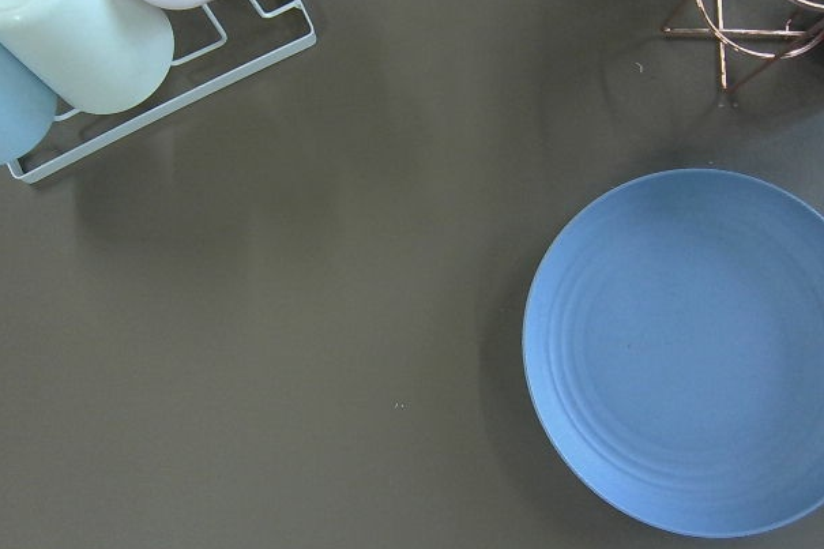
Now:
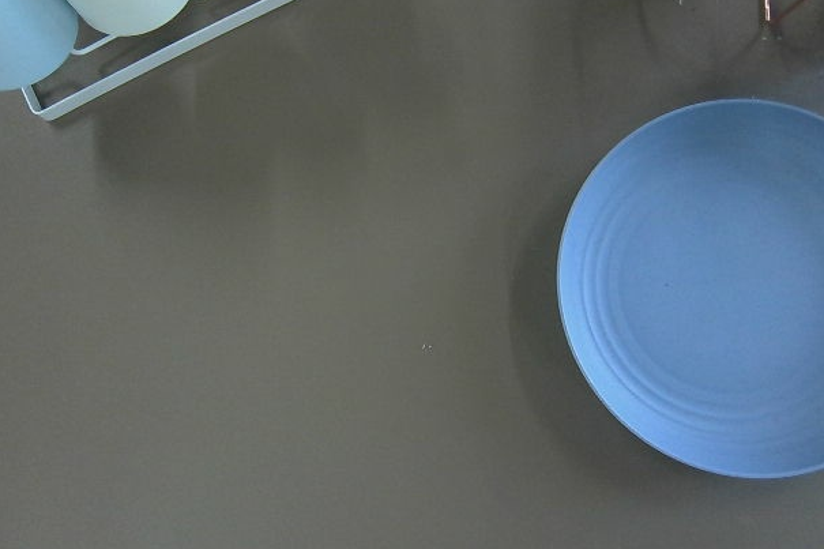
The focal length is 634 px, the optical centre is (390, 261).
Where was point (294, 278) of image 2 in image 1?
[269, 339]
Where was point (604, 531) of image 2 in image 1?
out of view
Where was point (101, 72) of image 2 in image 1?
[81, 136]
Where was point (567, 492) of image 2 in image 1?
[533, 548]
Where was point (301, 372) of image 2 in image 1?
[275, 431]
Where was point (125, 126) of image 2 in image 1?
[105, 188]
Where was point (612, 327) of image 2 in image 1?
[576, 387]
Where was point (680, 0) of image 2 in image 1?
[640, 68]
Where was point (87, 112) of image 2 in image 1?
[68, 175]
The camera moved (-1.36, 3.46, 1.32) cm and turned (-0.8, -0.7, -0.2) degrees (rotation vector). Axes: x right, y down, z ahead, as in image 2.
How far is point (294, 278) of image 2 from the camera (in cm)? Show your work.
In image 1: (269, 339)
Lens distortion: small
With the camera's turn undone = (269, 339) rotated by (0.8, 0.7, 0.2) degrees = (277, 329)
Parallax in y = 329 - 278 = 51 px
Pixels from centre = 329 - 261 = 68 px
Depth = (focal length * move down - pixels from centre * move ahead) / parallax = (634 * 3.46 - 68 * 1.32) / 51 = (2193.64 - 89.76) / 51 = 2103.88 / 51 = 41.3 cm
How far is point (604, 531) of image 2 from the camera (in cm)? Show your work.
In image 1: out of view, so can't triangulate
Depth ≈ 39.0 cm
